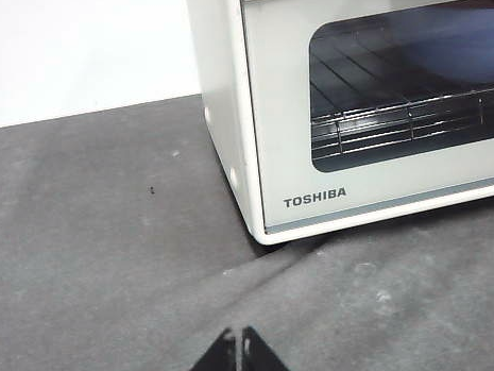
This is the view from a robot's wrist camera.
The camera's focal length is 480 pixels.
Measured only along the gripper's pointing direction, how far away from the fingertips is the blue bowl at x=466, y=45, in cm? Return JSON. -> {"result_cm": 21.2}
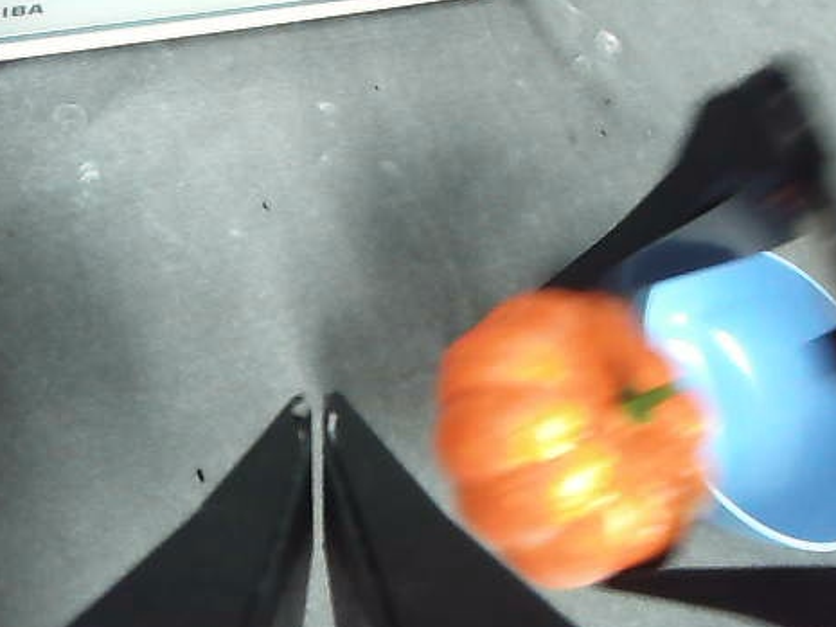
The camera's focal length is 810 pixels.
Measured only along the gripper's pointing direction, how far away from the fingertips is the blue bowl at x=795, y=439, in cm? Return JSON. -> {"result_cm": 22.8}
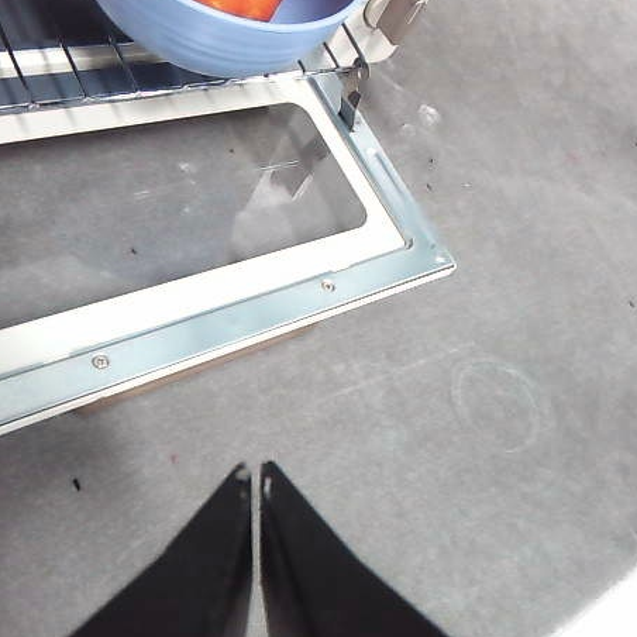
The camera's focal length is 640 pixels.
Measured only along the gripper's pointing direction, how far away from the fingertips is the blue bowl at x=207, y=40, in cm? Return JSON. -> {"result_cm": 17.1}
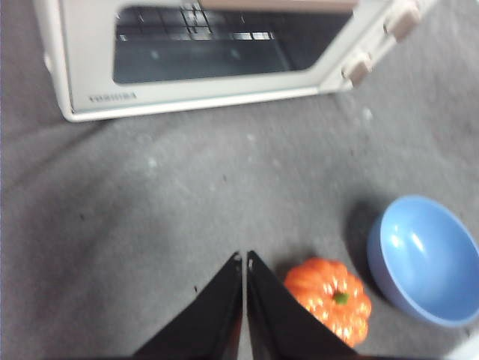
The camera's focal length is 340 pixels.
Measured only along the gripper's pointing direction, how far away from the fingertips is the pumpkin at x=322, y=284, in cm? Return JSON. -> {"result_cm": 14.5}
